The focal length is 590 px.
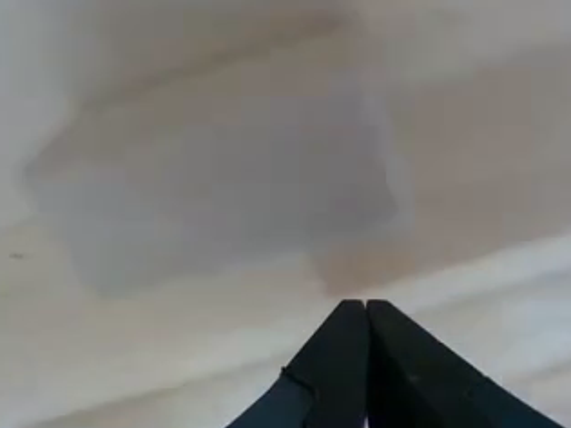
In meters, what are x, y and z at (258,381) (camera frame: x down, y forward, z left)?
(0.048, 0.167, 0.008)

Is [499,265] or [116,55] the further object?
[499,265]

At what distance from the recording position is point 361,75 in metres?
0.120

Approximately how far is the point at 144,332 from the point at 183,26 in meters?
0.082

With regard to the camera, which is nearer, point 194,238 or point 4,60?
point 4,60

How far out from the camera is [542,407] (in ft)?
0.562

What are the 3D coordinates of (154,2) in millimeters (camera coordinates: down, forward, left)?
(-40, 114, 25)

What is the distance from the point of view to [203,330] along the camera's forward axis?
15.7 centimetres

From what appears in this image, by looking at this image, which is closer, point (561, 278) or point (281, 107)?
point (281, 107)

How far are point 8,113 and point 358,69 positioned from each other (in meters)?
0.074

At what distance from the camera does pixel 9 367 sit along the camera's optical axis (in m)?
0.166

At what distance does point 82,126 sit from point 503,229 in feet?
0.324

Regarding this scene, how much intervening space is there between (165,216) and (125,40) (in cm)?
4.1

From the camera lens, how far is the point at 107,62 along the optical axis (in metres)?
0.120

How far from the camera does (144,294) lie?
0.496 feet

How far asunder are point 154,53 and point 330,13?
0.036 m

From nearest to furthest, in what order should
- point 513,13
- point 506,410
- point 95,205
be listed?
point 506,410 < point 513,13 < point 95,205

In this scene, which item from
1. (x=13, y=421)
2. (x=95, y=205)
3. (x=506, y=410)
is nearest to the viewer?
(x=506, y=410)

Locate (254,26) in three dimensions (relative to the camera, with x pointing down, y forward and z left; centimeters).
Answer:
(-3.7, 11.6, 0.6)

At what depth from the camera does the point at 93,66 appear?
0.120 meters

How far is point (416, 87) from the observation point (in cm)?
12.1

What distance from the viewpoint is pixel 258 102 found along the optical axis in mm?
124
